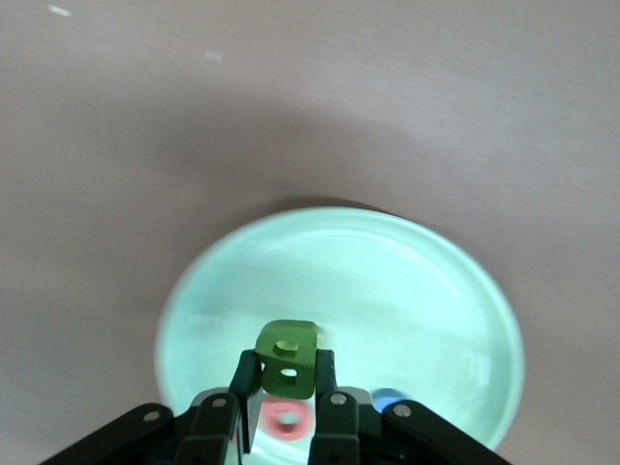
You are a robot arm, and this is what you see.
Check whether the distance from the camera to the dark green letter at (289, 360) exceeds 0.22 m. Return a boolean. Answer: False
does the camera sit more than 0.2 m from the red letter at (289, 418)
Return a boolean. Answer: True
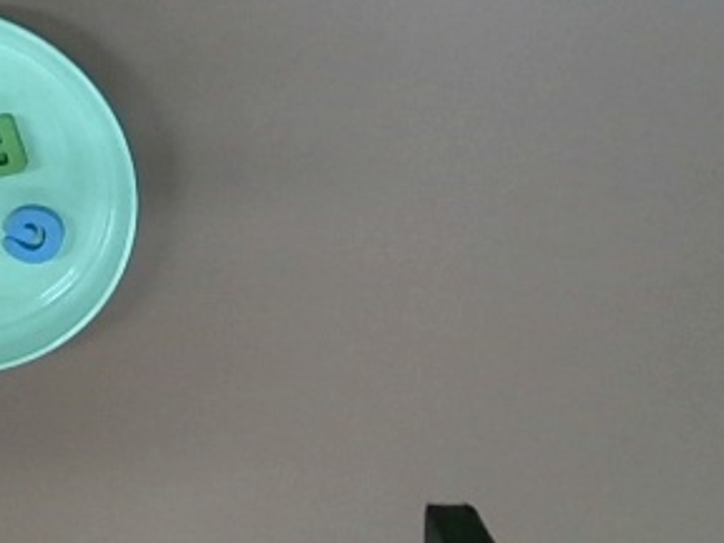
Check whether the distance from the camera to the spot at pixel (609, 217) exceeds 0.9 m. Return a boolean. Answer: False
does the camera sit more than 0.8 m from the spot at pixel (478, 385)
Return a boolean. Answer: False
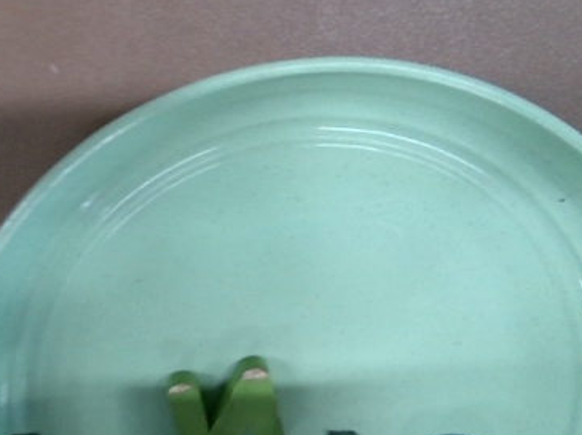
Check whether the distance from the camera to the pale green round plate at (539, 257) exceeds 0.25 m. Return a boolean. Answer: False
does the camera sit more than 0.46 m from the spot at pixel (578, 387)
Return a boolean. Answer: False
